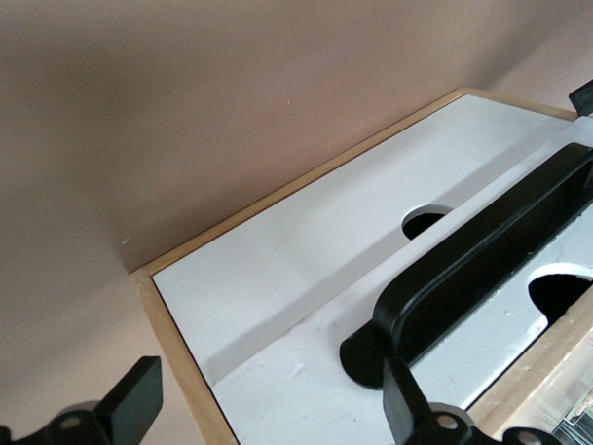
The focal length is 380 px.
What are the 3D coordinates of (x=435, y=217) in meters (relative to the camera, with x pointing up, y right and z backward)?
(0.003, 0.098, -0.264)

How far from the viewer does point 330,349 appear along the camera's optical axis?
19.4 cm

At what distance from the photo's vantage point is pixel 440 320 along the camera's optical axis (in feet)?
0.62

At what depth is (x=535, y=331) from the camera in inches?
7.12

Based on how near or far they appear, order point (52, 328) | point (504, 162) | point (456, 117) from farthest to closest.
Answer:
point (456, 117) → point (504, 162) → point (52, 328)

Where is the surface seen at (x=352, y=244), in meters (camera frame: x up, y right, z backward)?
(-0.015, 0.037, -0.249)

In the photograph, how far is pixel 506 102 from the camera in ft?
1.14

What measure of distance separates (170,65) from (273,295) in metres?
0.14

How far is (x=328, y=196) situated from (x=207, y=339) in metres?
0.14

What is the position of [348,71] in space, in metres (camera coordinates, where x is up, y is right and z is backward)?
(0.114, 0.039, -0.284)

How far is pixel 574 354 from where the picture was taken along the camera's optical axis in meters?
0.17

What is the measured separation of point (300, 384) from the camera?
184 millimetres

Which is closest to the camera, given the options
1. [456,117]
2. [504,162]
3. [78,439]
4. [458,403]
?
[78,439]

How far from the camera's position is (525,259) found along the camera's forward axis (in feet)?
0.70

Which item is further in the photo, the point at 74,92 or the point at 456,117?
the point at 456,117

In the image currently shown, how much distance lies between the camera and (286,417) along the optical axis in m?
0.17

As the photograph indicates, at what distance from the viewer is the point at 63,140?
198 mm

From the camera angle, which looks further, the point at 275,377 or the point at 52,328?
the point at 52,328

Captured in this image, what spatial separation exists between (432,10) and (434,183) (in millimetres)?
145

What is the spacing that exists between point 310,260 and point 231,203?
3.10 inches

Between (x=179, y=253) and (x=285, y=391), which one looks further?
(x=179, y=253)

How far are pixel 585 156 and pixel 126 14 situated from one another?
0.902 feet

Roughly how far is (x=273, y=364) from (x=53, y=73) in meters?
0.18
